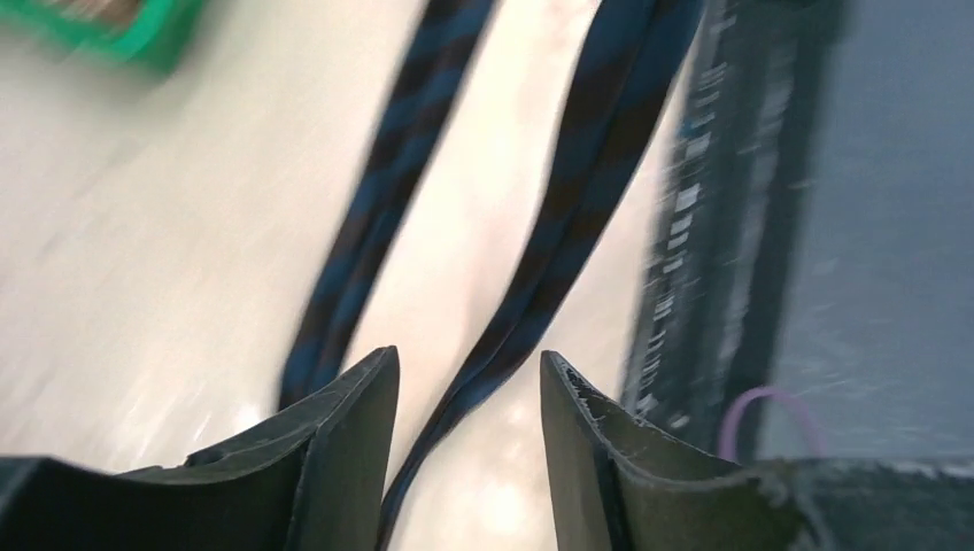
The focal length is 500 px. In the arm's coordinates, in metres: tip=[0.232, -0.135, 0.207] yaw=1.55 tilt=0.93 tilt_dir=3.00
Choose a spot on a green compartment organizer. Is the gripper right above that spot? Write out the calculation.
Green compartment organizer: pixel (147, 45)
Spot straight below the gripper: (432, 335)
Gap right in the image: about -0.163 m
Gap up in the image: about 0.161 m
Image right, in the arm's axes = (cos(yaw), sin(yaw)) = (cos(1.55), sin(1.55)) = (0.021, 1.000)
Image up, in the arm's axes = (-sin(yaw), cos(yaw)) = (-1.000, 0.021)
Move = gap right * image right + gap up * image up = -0.163 * (0.021, 1.000) + 0.161 * (-1.000, 0.021) = (-0.164, -0.160) m
New position = tip + move = (0.232, -0.135) + (-0.164, -0.160) = (0.068, -0.295) m
Distance to move = sqrt((-0.164)^2 + (-0.160)^2) = 0.229 m
Lined up (within 0.02 m)? 0.229 >= 0.02, so no
